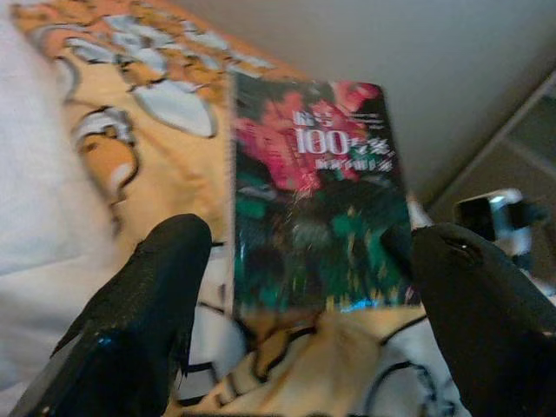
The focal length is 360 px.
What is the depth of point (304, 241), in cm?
25.3
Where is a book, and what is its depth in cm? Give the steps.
Pixel: (319, 188)
Edges: (235, 193), (405, 192)
Size in pixels = sqrt((405 - 235)**2 + (193 - 192)**2) = 170 px
Real size ~ 13.4 cm
Distance from the camera = focal length * real size / size in pixels = 360 * 13.4 / 170 = 28.4 cm
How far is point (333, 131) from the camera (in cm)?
29.1
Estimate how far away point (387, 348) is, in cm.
36.1
